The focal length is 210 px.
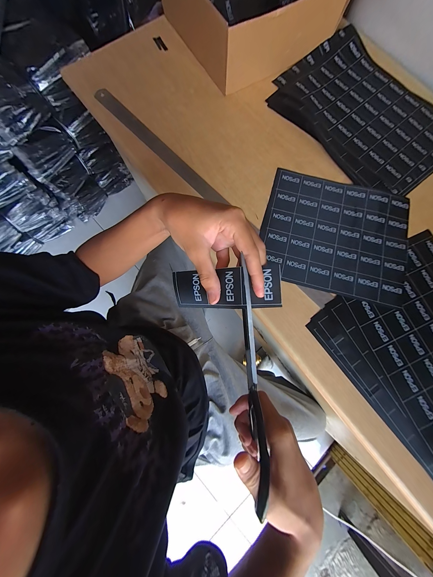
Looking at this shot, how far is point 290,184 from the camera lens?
0.38 metres

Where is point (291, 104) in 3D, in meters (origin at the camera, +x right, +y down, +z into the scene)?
(0.147, -0.359, 0.393)

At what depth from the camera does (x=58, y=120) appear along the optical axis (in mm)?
788

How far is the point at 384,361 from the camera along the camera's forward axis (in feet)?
1.04

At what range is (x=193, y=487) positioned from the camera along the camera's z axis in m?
0.95

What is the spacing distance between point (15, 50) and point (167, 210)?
39.39 inches

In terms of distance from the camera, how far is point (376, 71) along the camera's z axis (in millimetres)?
415

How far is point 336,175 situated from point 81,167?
109.6cm

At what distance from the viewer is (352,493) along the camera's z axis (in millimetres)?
939

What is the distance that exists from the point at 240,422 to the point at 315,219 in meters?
0.34

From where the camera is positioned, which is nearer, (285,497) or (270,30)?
(285,497)

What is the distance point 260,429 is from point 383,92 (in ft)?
2.11

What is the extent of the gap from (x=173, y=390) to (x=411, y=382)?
1.220 ft

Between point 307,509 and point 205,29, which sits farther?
point 205,29

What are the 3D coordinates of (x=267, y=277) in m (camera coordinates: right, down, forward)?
(0.053, -0.012, 0.210)

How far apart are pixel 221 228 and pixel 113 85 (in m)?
0.47

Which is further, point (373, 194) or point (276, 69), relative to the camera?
point (276, 69)

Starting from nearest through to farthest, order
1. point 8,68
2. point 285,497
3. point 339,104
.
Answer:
point 285,497
point 339,104
point 8,68

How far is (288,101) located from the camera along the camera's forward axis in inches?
15.56

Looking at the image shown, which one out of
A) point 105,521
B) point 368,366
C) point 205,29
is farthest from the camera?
point 205,29

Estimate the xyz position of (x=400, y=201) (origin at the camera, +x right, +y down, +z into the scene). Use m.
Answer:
(0.333, -0.158, 0.364)

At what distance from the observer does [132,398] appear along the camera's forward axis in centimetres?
28.7

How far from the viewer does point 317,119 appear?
38.9 cm
